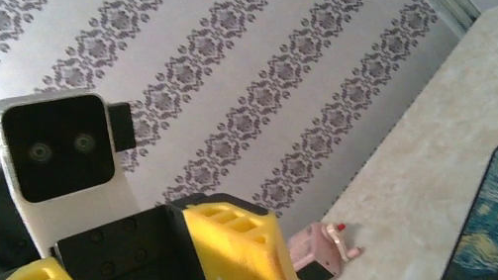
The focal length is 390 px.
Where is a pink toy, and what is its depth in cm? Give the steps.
Position in the image: (318, 248)
Opposite edges: (306, 228), (338, 275)
Size in pixels = √((338 - 306)² + (275 - 228)²) = 57 px
True size ≈ 7.9 cm
Depth = focal length · true size / size in pixels = 390 · 7.9 / 57 = 54.1 cm
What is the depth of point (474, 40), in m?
0.645
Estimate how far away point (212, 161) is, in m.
0.699
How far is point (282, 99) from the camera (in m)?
0.707
